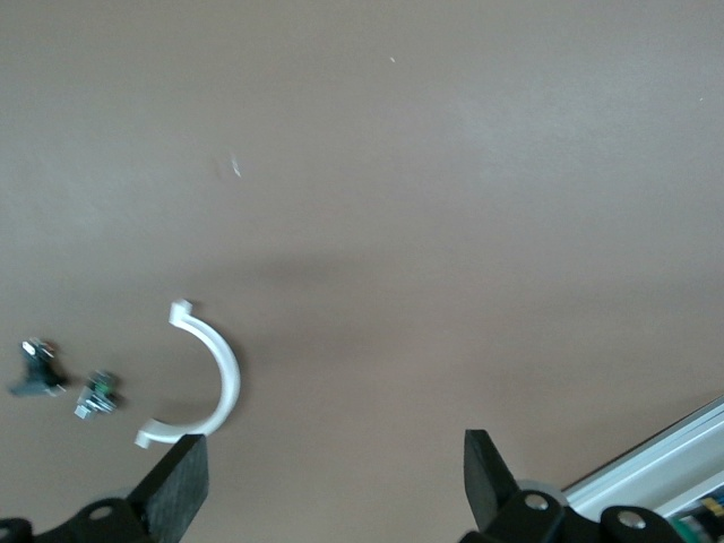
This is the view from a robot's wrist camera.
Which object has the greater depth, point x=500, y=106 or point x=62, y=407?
point x=62, y=407
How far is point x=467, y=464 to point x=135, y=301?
about 0.491m
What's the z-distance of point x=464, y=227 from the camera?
about 0.487m
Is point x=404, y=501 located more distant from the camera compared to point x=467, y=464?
yes
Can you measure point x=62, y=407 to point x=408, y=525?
about 0.471m
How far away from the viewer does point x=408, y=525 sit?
about 0.565m
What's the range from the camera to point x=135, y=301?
about 0.525m
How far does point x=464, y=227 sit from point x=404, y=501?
about 0.355m
